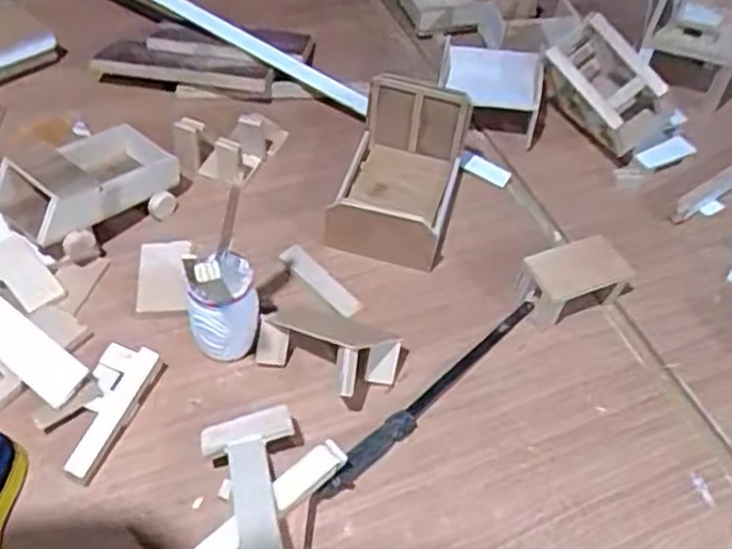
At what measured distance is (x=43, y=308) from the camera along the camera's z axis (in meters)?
0.685

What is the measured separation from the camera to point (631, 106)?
0.888 m

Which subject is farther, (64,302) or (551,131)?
(551,131)

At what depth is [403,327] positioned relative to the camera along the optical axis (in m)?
0.733

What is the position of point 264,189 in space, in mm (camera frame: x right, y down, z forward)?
(-122, -102, 864)

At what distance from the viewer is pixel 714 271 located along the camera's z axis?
2.640ft

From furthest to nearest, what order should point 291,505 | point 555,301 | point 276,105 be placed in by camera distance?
point 276,105 → point 555,301 → point 291,505

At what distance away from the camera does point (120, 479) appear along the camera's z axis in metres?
0.612

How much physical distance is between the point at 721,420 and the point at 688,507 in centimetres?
10.5

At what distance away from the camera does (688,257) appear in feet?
2.662

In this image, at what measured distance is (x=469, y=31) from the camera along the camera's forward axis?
1.045 meters

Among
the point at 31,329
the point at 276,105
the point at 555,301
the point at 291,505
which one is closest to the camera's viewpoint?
the point at 291,505

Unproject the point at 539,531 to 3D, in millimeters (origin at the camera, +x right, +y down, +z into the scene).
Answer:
(146, 217, 609)

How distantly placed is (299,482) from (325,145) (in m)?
0.468

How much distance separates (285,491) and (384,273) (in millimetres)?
275

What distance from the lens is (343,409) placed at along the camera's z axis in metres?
0.666

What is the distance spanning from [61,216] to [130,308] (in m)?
0.112

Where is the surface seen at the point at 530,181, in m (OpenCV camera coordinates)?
(0.205, -0.116, 0.897)

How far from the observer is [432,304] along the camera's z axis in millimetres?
759

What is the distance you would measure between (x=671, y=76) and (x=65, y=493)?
944 millimetres

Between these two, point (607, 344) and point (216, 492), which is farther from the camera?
point (607, 344)

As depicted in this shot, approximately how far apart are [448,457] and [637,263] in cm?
32.2
